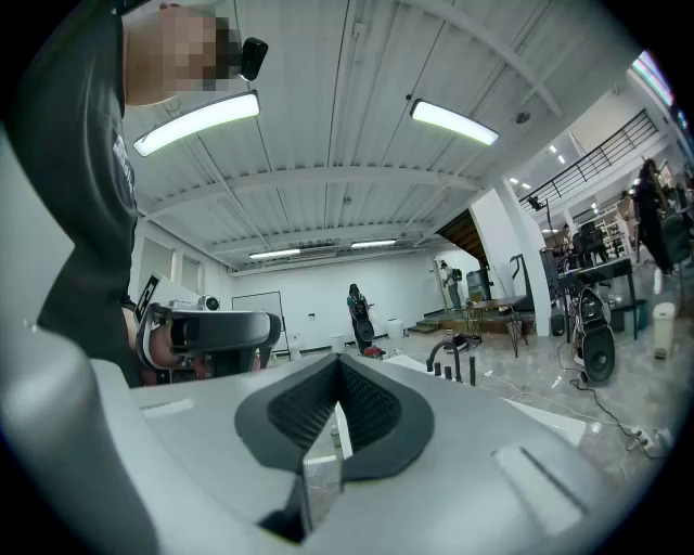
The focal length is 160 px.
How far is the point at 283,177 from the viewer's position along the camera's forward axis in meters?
1.842

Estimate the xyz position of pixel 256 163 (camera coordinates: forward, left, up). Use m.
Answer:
(1.621, 1.073, 1.337)

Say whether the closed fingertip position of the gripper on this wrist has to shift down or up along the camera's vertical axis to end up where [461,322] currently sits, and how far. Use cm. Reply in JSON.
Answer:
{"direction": "down", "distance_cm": 110.0}

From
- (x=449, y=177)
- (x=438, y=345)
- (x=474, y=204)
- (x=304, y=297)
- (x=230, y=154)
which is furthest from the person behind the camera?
(x=304, y=297)

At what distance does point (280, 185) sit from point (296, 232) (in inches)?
66.41

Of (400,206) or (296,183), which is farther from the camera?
(400,206)

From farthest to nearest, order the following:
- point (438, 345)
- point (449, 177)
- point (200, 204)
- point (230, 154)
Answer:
point (449, 177), point (200, 204), point (230, 154), point (438, 345)

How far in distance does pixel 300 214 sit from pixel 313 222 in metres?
0.442

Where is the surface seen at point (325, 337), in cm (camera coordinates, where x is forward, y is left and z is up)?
(472.3, 58.3, -193.1)

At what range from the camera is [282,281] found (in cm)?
484.6

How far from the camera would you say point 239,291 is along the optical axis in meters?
4.591

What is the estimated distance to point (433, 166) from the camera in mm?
2119

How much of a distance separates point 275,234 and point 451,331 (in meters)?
4.835

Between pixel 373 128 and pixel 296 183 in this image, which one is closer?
pixel 373 128

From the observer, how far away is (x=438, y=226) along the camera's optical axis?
3886 millimetres

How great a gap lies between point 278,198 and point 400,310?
4660mm

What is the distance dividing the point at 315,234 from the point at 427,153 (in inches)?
105.06

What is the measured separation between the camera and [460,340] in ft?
8.255

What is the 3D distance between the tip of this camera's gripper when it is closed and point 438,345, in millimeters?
925

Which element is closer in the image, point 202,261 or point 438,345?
point 438,345

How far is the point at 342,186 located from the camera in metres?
2.398

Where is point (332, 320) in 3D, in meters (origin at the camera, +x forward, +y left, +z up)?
(4.845, 0.390, -1.419)

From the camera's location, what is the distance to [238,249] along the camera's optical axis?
3.247 metres

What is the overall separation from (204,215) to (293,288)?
3.155 m

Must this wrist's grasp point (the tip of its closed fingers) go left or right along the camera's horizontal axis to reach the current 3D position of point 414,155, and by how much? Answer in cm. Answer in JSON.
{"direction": "right", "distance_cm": 97.6}

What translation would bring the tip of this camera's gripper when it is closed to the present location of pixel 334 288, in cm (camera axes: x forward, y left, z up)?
(491.1, 32.4, -42.1)

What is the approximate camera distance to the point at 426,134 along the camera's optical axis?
155.0 cm
